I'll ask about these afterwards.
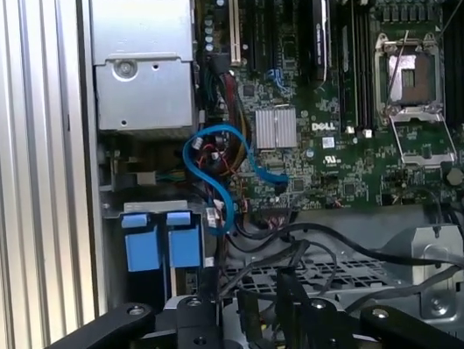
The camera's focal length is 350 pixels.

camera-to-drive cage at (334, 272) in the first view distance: 35.1 cm.
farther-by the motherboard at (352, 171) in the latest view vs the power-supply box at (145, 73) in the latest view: 16.6 cm.
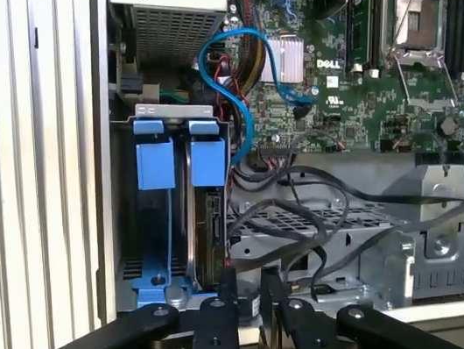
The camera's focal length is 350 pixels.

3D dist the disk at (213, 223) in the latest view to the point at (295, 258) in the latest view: 10.0 cm.
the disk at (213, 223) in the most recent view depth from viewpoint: 21.3 cm.
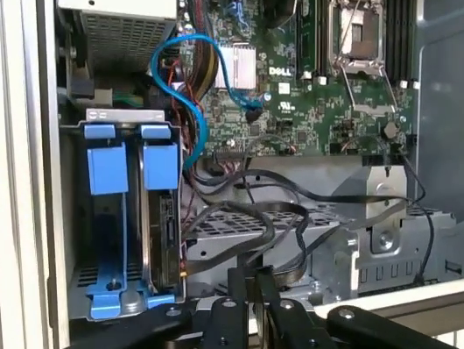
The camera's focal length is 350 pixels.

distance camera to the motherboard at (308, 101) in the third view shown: 39.4 cm.
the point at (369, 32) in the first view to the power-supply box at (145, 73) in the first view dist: 27.3 cm.
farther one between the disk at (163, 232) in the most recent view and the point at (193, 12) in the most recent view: The point at (193, 12) in the most recent view.
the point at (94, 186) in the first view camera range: 22.4 cm.
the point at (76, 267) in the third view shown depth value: 26.9 cm.
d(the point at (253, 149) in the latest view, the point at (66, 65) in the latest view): 21.7 cm.
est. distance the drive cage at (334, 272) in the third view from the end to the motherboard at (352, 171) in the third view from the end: 11.6 cm.
